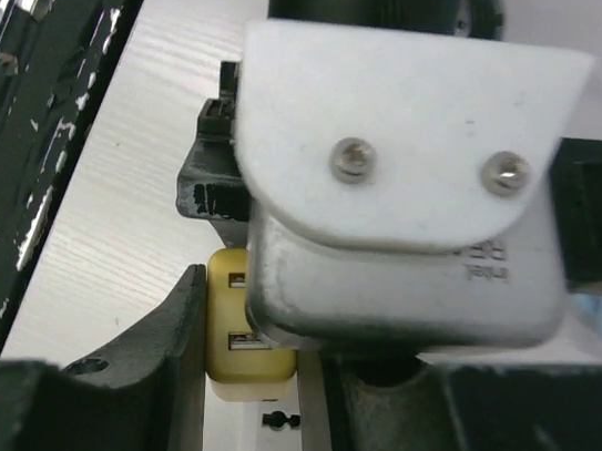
From where the picture was taken, the spot at pixel (x=301, y=19) is about 13 cm away.
Between the spot at pixel (x=187, y=108) and the spot at pixel (x=264, y=90), the more distant from the lens is the spot at pixel (x=187, y=108).
In this image, the depth of the spot at pixel (x=577, y=178) is roughly 7 cm.
